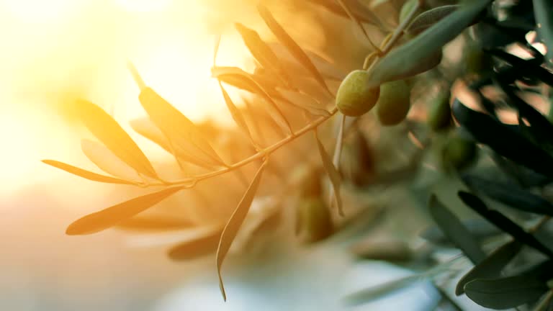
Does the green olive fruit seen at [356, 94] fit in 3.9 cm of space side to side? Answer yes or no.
yes
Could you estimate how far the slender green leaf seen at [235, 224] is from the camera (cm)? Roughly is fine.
33 cm
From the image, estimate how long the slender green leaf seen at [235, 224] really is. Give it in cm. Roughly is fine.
6 cm
